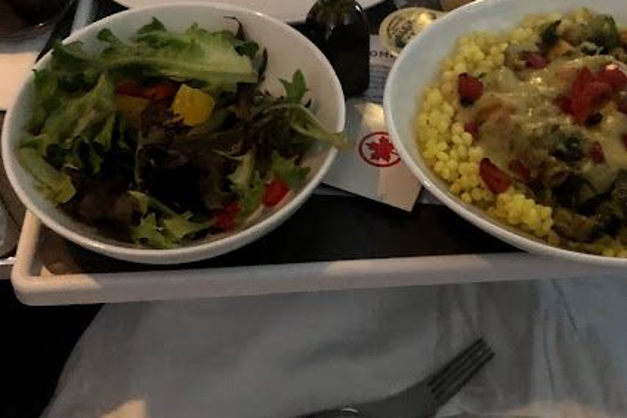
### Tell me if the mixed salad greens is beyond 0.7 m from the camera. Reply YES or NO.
NO

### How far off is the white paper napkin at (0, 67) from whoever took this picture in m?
The range from the camera to the white paper napkin at (0, 67) is 0.536 m.

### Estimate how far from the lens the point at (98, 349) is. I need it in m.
Relative to the camera, the point at (98, 349) sits at a depth of 0.548 m.

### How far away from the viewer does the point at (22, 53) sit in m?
In camera coordinates, the point at (22, 53) has a depth of 0.545 m.

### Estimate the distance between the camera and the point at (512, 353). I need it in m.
In camera coordinates, the point at (512, 353) has a depth of 0.555 m.

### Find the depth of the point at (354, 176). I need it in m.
The distance from the camera to the point at (354, 176) is 0.493 m.

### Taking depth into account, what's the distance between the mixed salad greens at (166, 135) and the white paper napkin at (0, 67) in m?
A string stretched from the mixed salad greens at (166, 135) to the white paper napkin at (0, 67) would measure 0.124 m.

